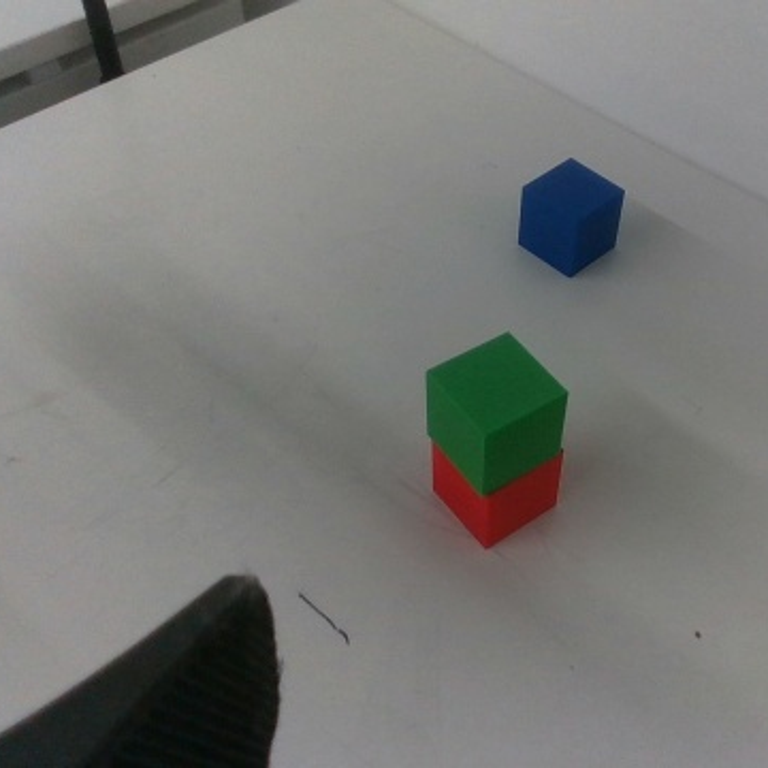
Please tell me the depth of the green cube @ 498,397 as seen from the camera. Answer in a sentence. The camera depth at the green cube @ 498,397 is 18.0 inches.
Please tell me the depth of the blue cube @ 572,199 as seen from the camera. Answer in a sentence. The camera is separated from the blue cube @ 572,199 by 25.4 inches.
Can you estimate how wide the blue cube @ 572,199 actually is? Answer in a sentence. The blue cube @ 572,199 has a width of 2.9 inches.
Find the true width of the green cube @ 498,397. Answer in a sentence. Edge to edge, the green cube @ 498,397 spans 2.7 inches.
